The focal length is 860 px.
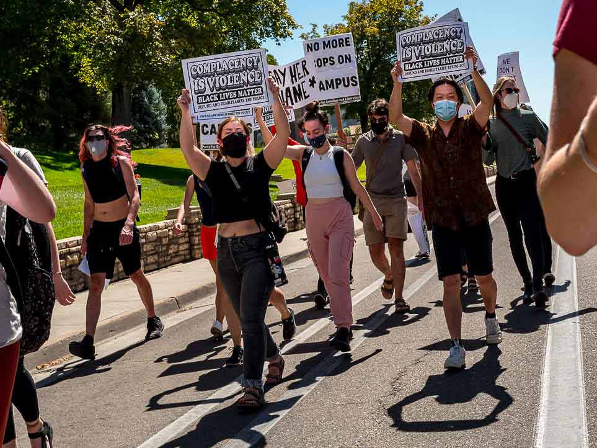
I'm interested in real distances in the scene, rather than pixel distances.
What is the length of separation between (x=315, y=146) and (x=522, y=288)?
11.0 feet

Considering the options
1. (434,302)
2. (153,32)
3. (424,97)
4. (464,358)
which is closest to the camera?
(464,358)

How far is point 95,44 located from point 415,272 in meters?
22.2

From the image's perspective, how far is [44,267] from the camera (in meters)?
4.06

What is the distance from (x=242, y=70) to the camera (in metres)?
10.2

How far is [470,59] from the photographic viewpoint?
852cm

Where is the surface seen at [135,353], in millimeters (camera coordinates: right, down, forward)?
(-1503, 1200, 8450)

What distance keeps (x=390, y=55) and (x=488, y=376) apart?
4912cm

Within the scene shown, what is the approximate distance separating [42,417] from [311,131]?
12.0 ft

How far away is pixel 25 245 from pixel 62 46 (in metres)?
33.2

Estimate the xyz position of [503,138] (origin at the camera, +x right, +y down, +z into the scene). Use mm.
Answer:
(2144, -894, 8802)

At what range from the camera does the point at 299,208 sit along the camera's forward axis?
19842mm

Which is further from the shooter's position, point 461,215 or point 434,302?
point 434,302

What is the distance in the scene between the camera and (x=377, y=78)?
56120mm

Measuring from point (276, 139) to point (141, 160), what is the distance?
3806 cm

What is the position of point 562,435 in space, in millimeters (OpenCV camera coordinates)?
(1453, 1168, 4685)

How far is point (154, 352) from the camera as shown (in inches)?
330

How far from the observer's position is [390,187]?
976cm

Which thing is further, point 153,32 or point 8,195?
point 153,32

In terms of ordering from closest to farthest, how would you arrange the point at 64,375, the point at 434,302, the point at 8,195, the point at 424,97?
1. the point at 8,195
2. the point at 64,375
3. the point at 434,302
4. the point at 424,97

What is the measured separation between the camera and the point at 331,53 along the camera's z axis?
11.1 m

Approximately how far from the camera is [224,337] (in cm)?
878

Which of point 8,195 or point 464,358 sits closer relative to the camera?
point 8,195
